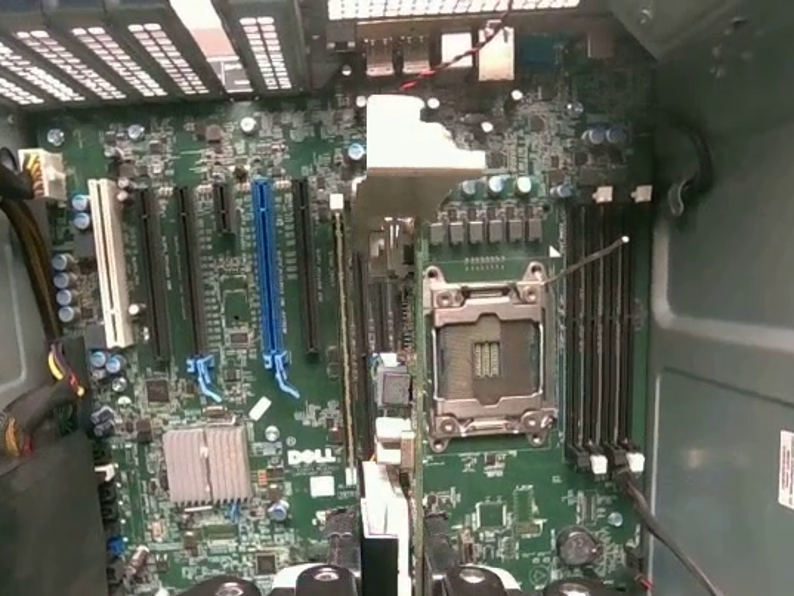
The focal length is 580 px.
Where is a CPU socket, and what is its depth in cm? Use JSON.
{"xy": [491, 343], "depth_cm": 31.9}
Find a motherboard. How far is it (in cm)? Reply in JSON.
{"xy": [260, 358], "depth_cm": 32.0}
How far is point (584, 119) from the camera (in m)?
0.304
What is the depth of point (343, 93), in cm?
29.9
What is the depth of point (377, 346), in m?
0.317
